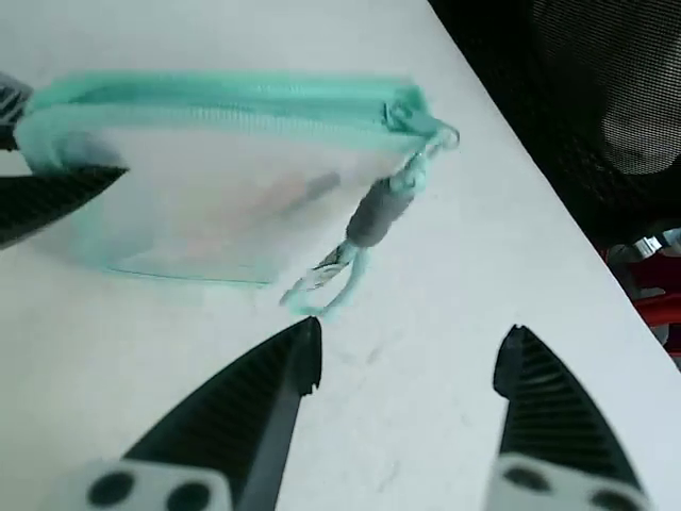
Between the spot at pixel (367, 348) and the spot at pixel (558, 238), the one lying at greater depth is the spot at pixel (558, 238).
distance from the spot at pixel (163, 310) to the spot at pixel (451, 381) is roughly 23.5 centimeters
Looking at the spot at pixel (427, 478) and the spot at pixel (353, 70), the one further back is the spot at pixel (353, 70).
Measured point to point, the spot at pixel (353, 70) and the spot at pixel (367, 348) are 26.3 centimeters apart.
